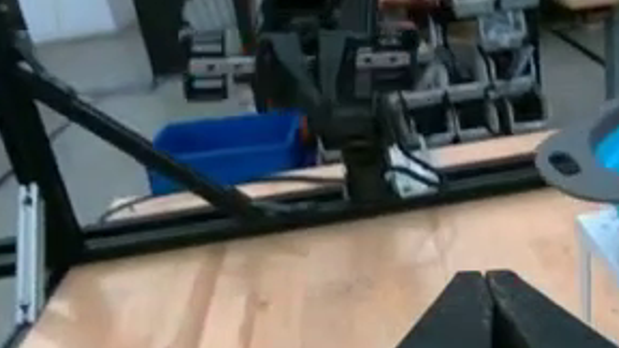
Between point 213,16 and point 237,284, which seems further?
point 213,16

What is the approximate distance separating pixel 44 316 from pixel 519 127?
196.8cm

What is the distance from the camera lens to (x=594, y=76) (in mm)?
3524

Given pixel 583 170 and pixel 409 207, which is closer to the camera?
pixel 583 170

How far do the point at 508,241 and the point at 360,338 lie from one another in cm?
20.4

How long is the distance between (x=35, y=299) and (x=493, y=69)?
1.90 metres

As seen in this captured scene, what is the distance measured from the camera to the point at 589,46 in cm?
393.9

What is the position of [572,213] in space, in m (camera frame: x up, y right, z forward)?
(-0.044, 0.291, 0.735)

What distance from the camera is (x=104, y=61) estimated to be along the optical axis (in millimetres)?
4971

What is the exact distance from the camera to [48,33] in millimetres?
5274

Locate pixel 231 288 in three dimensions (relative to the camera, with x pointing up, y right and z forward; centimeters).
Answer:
(-11.9, -7.8, 73.9)

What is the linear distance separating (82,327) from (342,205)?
0.30 metres

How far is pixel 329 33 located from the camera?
530 mm

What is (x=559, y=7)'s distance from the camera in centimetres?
225.5

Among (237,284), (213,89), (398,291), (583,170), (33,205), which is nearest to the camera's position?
(583,170)

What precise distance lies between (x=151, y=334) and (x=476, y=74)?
1.91 m

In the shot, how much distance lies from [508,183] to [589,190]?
50.3cm

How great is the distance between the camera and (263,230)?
834 mm

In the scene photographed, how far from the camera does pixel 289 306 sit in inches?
26.96

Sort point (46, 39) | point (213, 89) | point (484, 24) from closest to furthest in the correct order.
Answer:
1. point (213, 89)
2. point (484, 24)
3. point (46, 39)

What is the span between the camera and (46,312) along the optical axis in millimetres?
770

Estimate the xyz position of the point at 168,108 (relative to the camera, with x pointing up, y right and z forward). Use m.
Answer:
(0.347, -0.725, 3.845)

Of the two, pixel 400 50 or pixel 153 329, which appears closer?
pixel 400 50
